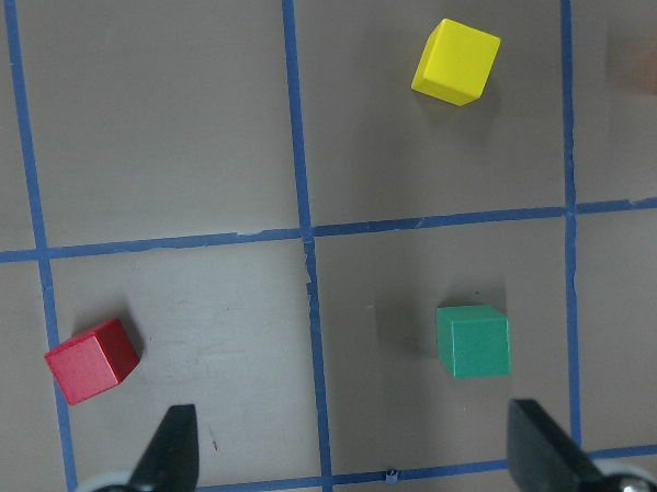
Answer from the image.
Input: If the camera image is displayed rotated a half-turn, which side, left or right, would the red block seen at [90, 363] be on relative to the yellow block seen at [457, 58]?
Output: Right.
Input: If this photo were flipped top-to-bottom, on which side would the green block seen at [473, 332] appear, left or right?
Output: Right.
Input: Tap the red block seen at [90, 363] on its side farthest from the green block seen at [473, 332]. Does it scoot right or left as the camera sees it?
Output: Right.
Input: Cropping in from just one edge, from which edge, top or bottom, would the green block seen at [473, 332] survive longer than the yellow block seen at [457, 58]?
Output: Top.
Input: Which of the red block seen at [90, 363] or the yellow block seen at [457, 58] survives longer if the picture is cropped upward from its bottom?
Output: The yellow block.
